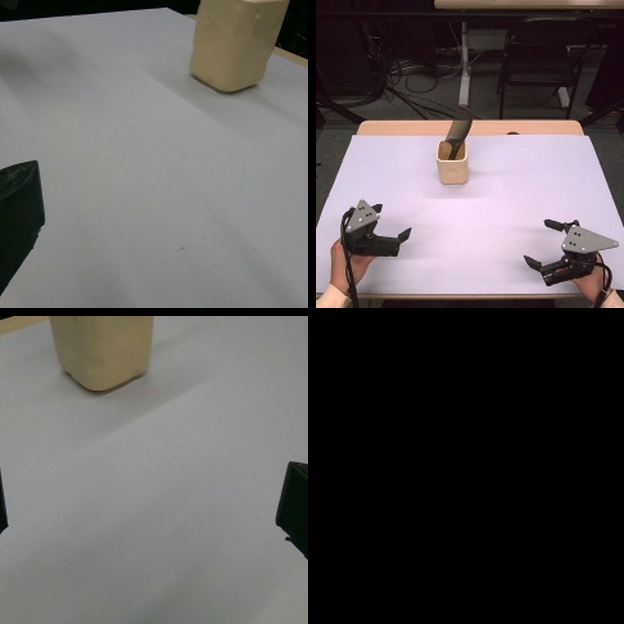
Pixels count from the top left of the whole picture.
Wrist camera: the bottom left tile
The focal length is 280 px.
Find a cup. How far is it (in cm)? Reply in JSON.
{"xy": [103, 349], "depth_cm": 24.7}
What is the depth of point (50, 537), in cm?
18.7
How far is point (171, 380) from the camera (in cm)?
29.9
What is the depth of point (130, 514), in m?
0.198
